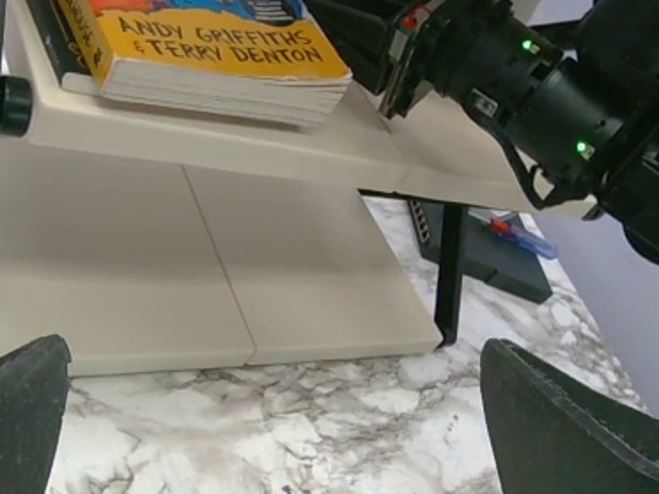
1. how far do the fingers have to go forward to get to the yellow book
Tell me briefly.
Around 22.8 cm to go.
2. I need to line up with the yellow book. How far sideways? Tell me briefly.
About 5.2 cm to the left, I think.
